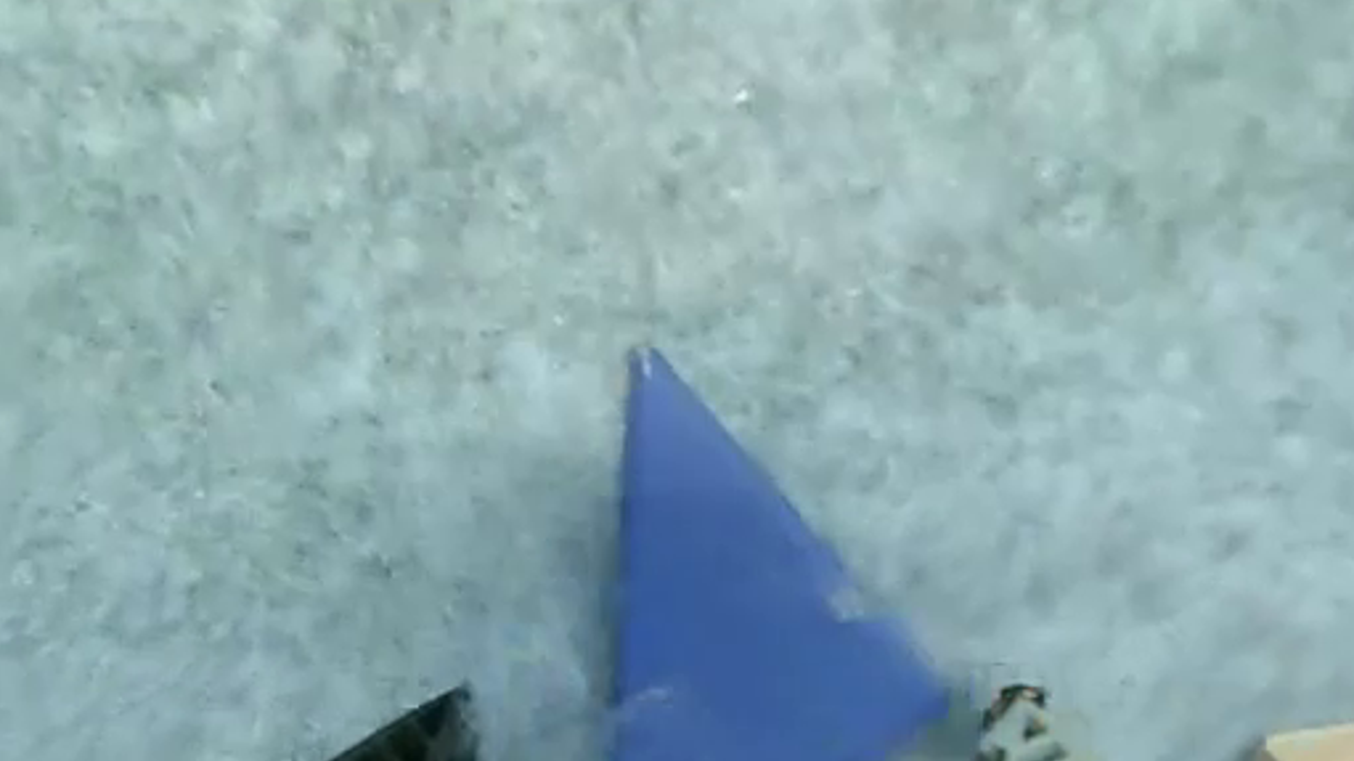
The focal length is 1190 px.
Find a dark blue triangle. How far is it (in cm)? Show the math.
Location: (732, 637)
Edge pixels: (612, 642), (937, 671)
Span in pixels = sqrt((937 - 612)^2 + (671 - 642)^2) = 326 px
True span ≈ 3.1 cm
Distance = focal length * true span / span in pixels = 1190 * 3.1 / 326 = 11.3 cm
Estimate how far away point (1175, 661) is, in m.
0.124
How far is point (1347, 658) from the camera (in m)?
0.123
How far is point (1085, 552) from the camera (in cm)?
12.0
